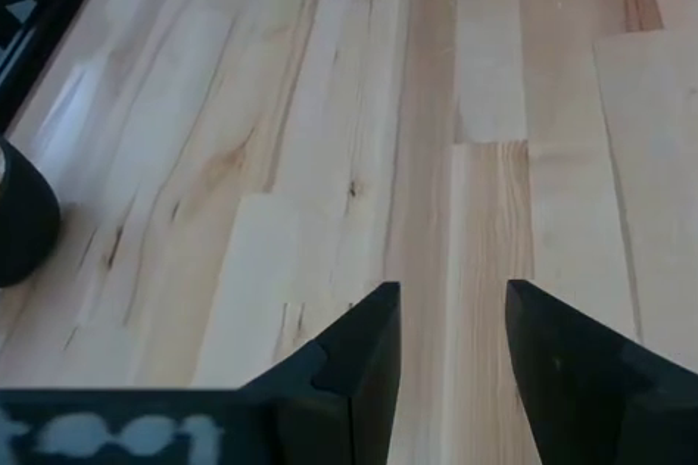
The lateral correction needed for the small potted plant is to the left.
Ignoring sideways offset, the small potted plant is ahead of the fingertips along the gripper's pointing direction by 0.150 meters.
